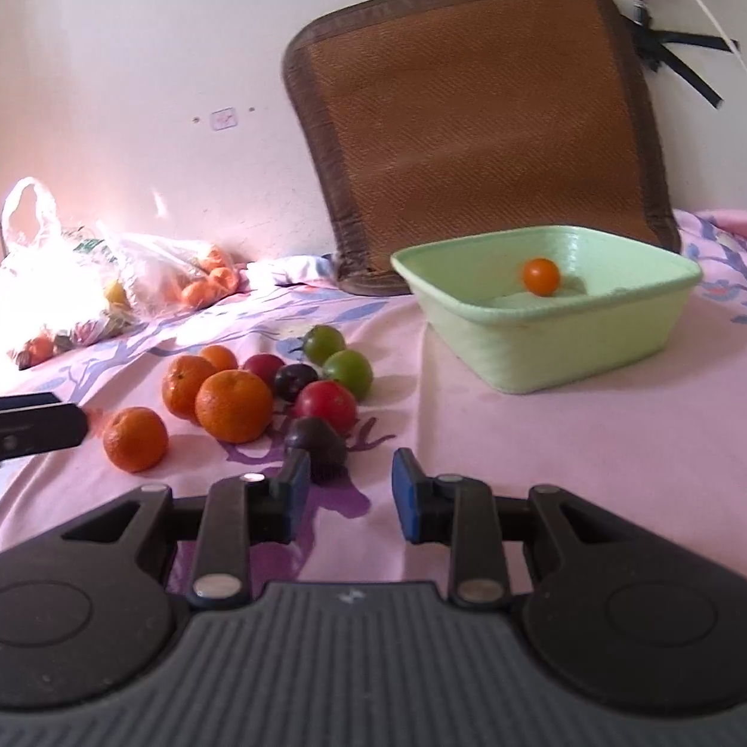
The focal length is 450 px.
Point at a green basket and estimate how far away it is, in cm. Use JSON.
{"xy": [615, 309], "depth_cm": 18.5}
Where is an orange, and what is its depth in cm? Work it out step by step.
Pixel: (234, 400)
Edge pixels: (195, 406), (272, 406)
Span in the image = 272 − 195 = 77 px
Actual span ≈ 4.0 cm
Distance = focal length × actual span / span in the image = 450 × 4.0 / 77 = 23.4 cm
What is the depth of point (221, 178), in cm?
50.3
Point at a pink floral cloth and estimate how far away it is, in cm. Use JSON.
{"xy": [708, 444], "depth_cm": 14.8}
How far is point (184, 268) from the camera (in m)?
0.482
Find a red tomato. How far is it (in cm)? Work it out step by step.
Pixel: (327, 400)
Edge pixels: (299, 393), (356, 415)
Span in the image = √((356 − 299)² + (415 − 393)²) = 61 px
Actual span ≈ 2.9 cm
Distance = focal length × actual span / span in the image = 450 × 2.9 / 61 = 21.4 cm
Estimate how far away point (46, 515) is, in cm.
19.0
